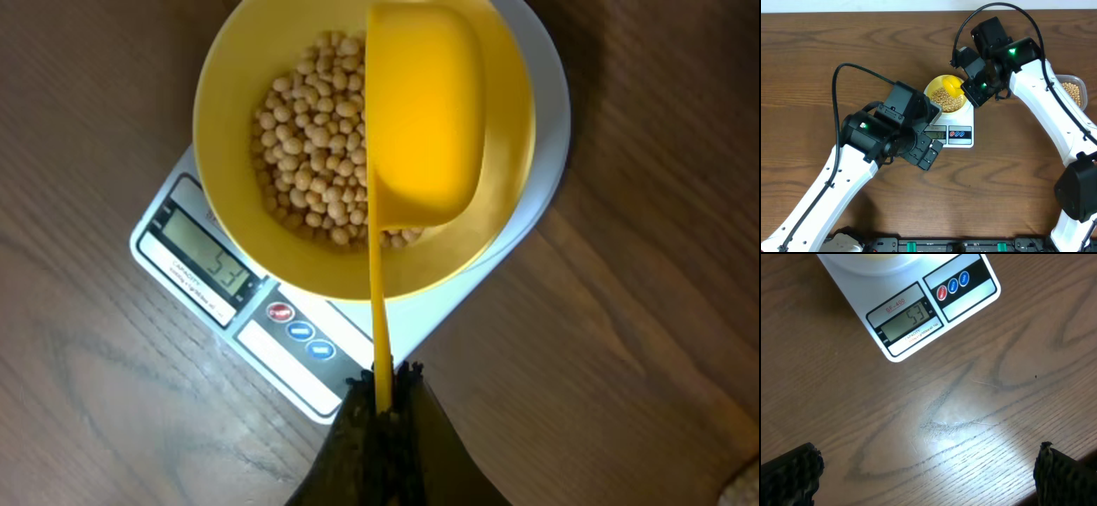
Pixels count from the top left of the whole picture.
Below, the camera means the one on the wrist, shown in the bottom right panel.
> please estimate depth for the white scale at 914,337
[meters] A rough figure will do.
The camera is 0.25 meters from the white scale at 914,337.
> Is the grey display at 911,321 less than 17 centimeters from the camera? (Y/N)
N.
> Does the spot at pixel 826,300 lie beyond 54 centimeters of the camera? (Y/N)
N.
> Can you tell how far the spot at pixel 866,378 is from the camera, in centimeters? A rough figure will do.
It's roughly 27 centimeters from the lens.
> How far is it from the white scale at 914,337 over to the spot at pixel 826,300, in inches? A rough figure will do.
It's about 4 inches.
